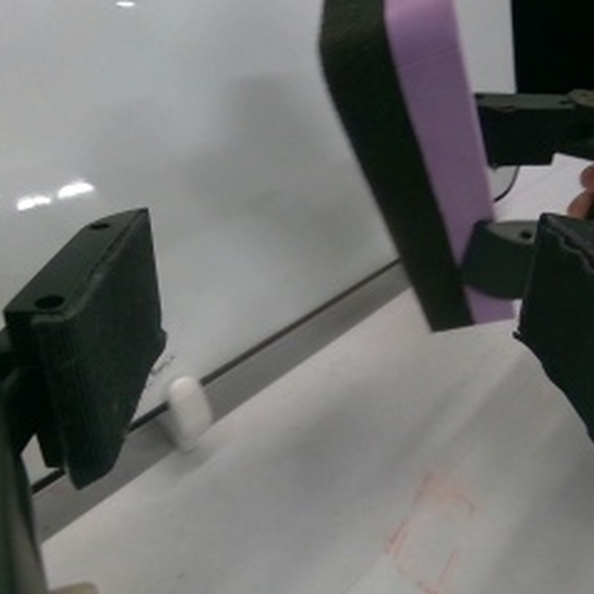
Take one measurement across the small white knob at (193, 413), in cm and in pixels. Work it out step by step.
Physical span ≈ 1.5 cm
Edge pixels: (170, 416), (212, 411)
Apparent span = √((212 − 170)² + (416 − 411)²) = 42 px
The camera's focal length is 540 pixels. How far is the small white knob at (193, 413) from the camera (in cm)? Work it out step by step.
Distance = focal length × physical span / apparent span = 540 × 1.5 / 42 = 19.3 cm
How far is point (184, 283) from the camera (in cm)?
18.6
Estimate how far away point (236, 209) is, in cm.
19.7
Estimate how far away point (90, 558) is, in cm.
17.3
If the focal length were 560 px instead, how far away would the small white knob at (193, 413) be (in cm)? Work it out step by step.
Distance = focal length × physical span / apparent span = 560 × 1.5 / 42 = 20.0 cm
